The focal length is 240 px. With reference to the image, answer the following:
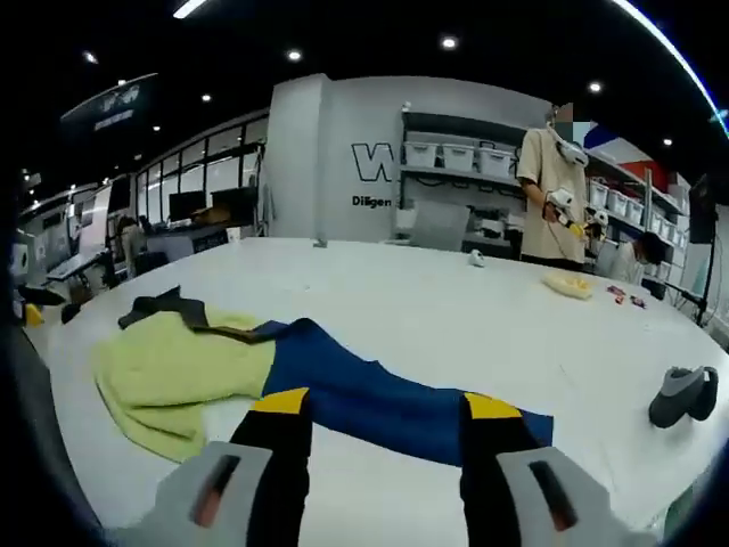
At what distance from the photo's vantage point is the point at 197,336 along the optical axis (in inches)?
11.93

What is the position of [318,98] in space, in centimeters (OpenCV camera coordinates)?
(-69.3, -215.1, 207.5)

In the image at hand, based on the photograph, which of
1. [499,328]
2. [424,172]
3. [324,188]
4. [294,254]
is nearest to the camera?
[499,328]

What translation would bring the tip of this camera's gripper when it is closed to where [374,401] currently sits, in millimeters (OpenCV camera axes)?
(-16, 66, 106)

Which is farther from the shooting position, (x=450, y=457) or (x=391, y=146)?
(x=391, y=146)

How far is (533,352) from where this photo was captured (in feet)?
1.063

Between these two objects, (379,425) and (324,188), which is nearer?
(379,425)

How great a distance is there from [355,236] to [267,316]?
8.177 feet

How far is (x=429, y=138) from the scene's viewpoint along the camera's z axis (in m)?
2.272

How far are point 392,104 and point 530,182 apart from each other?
7.140 ft

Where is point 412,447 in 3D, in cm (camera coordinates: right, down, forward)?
(3.1, 14.7, 18.3)

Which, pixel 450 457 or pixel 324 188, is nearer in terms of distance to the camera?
pixel 450 457

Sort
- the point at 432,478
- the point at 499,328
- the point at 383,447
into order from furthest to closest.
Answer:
the point at 499,328 → the point at 383,447 → the point at 432,478

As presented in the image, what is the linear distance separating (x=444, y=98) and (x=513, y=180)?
1369 millimetres

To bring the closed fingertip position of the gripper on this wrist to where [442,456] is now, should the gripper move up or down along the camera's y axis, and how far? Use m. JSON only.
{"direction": "down", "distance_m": 0.098}

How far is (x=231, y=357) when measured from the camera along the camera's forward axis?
0.275m

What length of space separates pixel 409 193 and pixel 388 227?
0.460 metres

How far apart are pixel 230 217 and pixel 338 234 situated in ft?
4.357

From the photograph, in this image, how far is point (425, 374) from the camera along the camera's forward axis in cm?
28.9

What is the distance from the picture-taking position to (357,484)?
5.74 inches

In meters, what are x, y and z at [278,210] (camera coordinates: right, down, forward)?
(-1.195, -0.907, 2.595)

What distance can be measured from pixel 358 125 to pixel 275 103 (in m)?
1.149

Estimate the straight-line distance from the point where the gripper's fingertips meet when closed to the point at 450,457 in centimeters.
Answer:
12.0

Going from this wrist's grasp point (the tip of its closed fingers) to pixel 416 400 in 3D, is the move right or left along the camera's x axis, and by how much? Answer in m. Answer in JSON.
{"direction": "right", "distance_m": 0.029}

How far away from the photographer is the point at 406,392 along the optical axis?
248mm

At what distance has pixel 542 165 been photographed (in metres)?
0.854

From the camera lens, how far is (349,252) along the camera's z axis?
2.952 ft
